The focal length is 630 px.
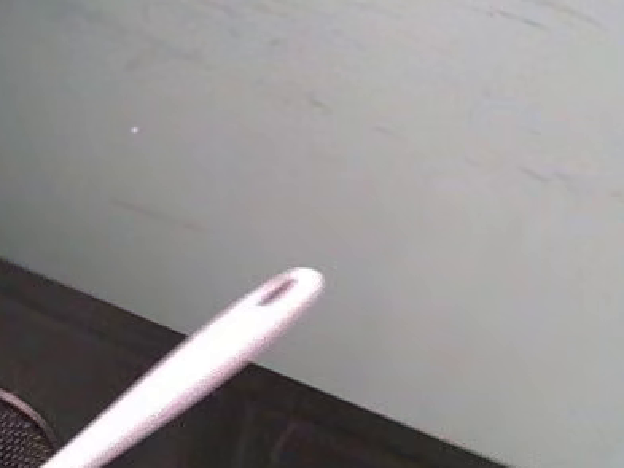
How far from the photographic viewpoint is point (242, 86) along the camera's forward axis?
681 mm

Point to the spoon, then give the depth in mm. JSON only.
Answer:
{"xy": [169, 376], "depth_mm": 152}

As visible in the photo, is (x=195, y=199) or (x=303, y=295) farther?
(x=195, y=199)

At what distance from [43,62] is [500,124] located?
50.9 cm

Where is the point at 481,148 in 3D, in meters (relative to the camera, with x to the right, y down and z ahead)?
(0.170, -0.085, 0.654)

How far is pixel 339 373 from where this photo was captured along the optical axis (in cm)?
76.4

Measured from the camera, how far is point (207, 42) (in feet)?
2.210

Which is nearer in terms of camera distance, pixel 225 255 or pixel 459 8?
pixel 459 8

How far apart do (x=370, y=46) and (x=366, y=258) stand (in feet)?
0.737

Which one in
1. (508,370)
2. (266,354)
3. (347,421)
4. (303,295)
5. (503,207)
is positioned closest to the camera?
(303,295)

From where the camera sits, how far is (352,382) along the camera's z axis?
76.5 centimetres

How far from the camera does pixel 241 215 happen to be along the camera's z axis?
0.726 metres

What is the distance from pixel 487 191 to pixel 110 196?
43.3 centimetres

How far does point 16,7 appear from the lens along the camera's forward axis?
0.701 m

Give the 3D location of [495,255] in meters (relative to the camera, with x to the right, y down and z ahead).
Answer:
(0.194, 0.024, 0.684)

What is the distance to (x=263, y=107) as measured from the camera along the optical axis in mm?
683

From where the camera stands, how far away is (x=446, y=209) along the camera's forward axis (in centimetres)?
67.8

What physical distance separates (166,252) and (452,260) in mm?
336
